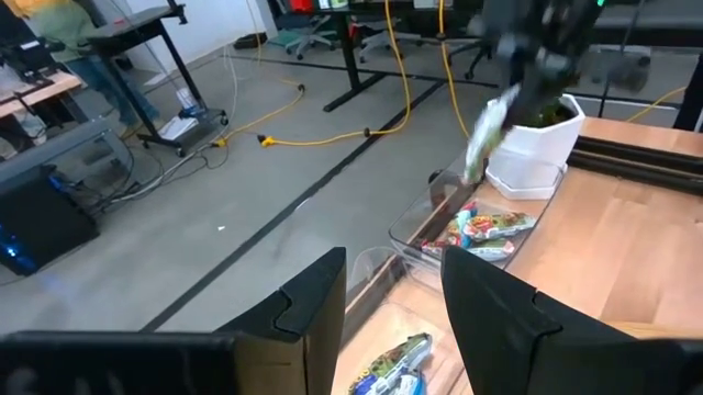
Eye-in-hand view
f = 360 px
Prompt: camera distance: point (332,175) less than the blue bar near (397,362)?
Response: Nope

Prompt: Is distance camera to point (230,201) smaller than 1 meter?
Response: Nope

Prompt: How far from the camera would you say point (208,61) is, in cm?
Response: Approx. 518.6 centimeters

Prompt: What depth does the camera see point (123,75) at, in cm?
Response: Approx. 299.6 centimeters

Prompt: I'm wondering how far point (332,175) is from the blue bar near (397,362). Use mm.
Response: Approx. 2049 millimeters

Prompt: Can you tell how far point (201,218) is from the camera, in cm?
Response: Approx. 231.4 centimeters

